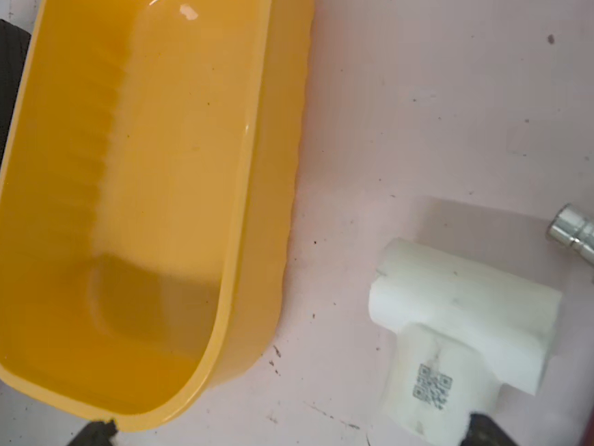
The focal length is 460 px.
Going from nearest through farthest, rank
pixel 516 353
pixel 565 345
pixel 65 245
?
pixel 516 353 → pixel 565 345 → pixel 65 245

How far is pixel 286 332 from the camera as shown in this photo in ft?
0.74

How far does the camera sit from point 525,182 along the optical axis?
0.19 metres

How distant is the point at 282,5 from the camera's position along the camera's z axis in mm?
193

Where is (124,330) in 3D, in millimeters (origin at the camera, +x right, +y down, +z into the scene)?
(-99, 56, 265)

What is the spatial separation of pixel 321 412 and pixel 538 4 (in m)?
0.19

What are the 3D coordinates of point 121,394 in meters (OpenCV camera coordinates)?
(-0.076, 0.068, 0.203)

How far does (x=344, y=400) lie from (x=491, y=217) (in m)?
0.10

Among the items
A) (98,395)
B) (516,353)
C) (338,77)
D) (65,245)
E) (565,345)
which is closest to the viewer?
(516,353)

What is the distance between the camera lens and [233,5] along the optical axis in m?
0.27

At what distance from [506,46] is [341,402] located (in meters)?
0.16

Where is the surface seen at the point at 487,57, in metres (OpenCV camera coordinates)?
(0.085, -0.070, 0.203)

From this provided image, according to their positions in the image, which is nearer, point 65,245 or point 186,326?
point 186,326

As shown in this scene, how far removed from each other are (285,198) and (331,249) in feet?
0.10

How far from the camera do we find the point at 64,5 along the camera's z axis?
0.26 meters

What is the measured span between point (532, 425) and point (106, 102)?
0.909 ft

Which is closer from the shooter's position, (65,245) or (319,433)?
(319,433)

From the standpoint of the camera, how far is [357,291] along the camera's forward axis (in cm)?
21.3

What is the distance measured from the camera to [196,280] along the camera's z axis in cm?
25.0

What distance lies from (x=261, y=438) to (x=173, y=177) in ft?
0.46

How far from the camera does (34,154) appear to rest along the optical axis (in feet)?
0.84

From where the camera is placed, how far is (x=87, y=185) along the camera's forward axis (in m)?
0.28

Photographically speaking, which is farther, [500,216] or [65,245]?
[65,245]
